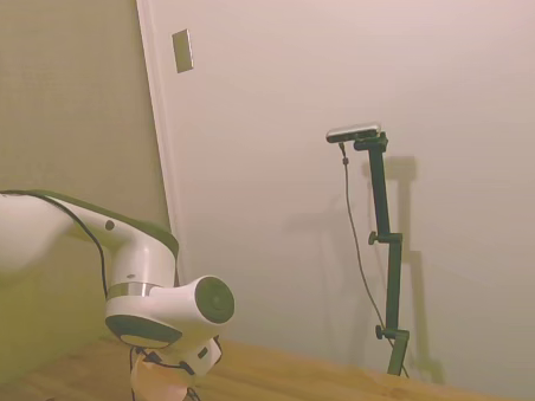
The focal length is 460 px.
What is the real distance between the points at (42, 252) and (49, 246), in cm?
1.6
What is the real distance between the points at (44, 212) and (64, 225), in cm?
3.3
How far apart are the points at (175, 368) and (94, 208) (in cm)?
34.7
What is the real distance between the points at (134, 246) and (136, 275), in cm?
4.5
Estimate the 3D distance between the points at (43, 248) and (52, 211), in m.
0.055
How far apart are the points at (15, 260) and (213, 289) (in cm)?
26.5
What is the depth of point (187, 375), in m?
0.812
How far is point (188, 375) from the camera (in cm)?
80.9
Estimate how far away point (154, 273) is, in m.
0.651
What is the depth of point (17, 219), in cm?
49.1
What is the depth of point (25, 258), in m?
0.496
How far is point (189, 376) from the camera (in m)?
0.808
